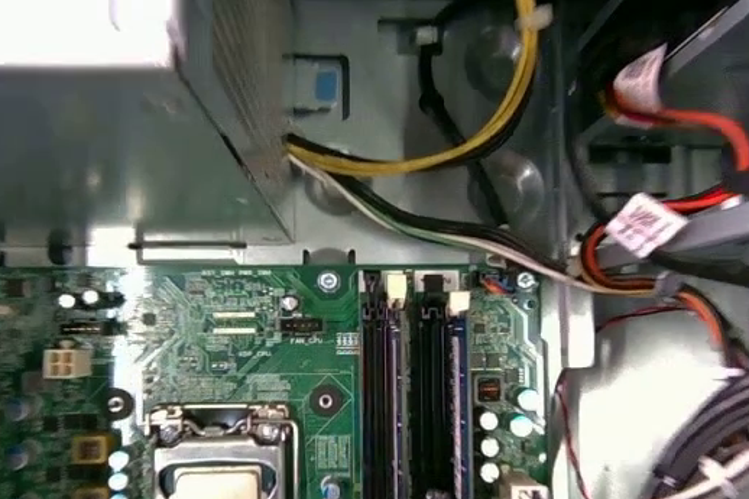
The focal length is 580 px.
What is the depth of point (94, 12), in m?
0.07
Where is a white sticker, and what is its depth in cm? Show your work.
Location: (645, 224)
Endpoints: (625, 207), (665, 242)
Size in the image = √((665 - 625)² + (242 - 207)²) = 53 px
Real size ≈ 1.3 cm
Distance = focal length · real size / size in the image = 580 · 1.3 / 53 = 14.2 cm
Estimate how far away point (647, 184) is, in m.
0.22
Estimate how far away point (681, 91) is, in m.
0.17
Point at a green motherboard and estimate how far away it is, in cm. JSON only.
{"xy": [83, 398], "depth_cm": 20.5}
